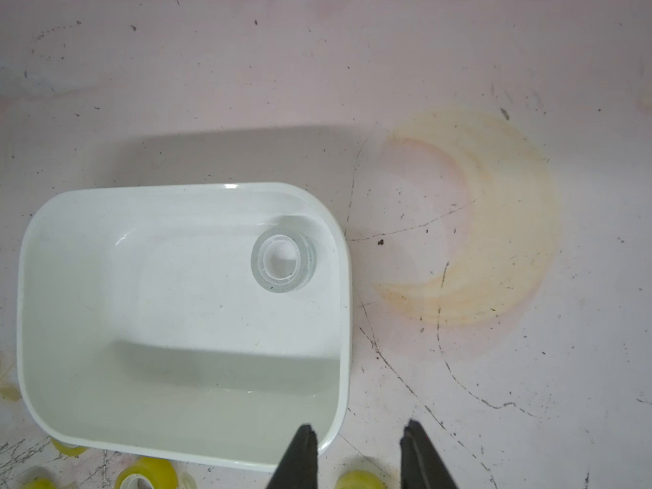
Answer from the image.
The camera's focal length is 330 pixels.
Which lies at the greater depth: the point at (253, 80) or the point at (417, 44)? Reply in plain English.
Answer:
It's the point at (253, 80).
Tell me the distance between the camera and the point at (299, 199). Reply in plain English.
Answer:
It's about 0.201 m away.
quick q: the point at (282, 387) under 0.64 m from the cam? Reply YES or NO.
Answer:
YES
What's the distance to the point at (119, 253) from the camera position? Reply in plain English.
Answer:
Depth: 0.313 m.
